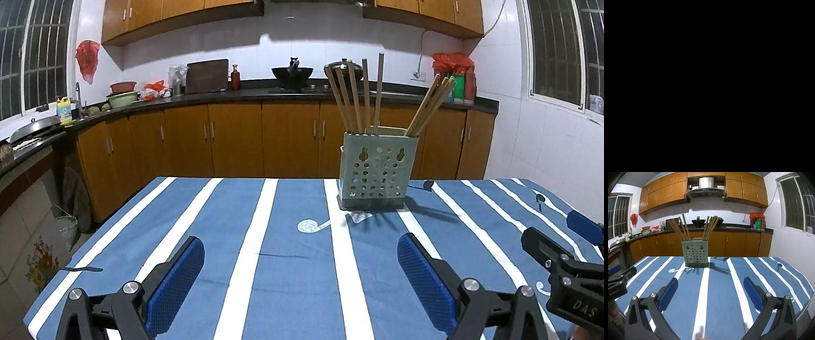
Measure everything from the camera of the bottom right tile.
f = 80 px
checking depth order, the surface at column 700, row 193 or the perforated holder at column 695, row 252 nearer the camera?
The perforated holder at column 695, row 252
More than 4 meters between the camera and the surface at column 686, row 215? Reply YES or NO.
NO
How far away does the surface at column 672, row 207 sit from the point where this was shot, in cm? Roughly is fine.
About 173 centimeters
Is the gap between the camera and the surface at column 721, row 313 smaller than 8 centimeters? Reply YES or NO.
NO
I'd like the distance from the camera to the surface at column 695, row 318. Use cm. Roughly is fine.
About 16 centimeters
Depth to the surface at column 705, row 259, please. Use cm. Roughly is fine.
About 41 centimeters
